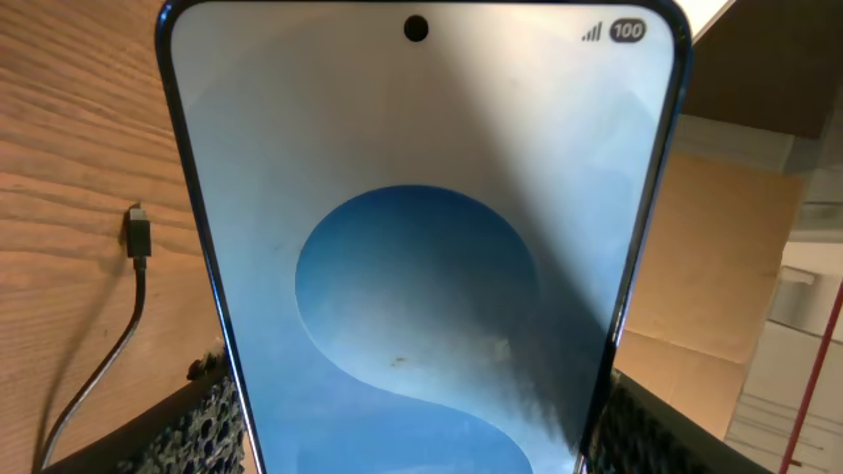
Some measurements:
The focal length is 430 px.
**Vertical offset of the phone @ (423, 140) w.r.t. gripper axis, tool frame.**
Up by 2.2 inches

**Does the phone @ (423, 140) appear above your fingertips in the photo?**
Yes

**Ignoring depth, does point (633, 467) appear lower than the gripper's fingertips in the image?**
Yes

